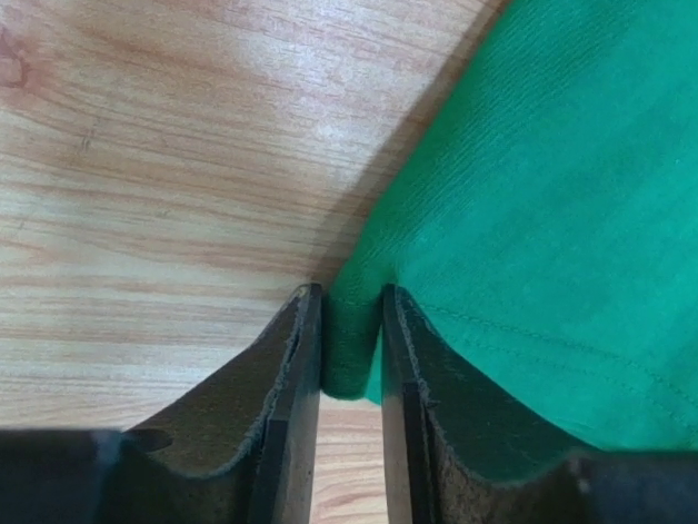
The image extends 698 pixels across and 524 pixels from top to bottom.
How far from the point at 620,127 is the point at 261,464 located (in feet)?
0.39

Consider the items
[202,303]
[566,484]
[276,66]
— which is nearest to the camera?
[566,484]

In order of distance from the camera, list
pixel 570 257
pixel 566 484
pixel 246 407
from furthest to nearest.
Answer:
pixel 570 257 → pixel 246 407 → pixel 566 484

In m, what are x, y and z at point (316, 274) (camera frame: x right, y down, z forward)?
(-0.007, 0.002, 0.152)

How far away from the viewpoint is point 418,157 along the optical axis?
14.3 centimetres

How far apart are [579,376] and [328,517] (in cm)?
7.5

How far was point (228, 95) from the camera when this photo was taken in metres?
0.13

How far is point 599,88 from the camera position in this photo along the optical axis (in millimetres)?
147

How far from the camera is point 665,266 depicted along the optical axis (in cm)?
17.9

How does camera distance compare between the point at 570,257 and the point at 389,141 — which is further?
the point at 570,257

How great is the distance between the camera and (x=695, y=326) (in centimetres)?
19.5

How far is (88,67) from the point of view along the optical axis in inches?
4.59

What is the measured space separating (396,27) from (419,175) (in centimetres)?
3.0

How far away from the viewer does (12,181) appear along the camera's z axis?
12.2 cm

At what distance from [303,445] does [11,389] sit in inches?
2.93

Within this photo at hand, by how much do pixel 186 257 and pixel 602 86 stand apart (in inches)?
3.60

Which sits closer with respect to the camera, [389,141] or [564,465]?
[564,465]

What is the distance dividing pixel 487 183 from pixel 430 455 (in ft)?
0.28

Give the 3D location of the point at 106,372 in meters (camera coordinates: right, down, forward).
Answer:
(-0.049, 0.022, 0.147)

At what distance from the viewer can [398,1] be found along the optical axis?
5.00 inches

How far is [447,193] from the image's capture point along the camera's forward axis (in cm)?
14.7

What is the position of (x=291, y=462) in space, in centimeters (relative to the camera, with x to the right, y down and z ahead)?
(-0.6, 2.1, 7.9)

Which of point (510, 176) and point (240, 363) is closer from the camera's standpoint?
point (240, 363)
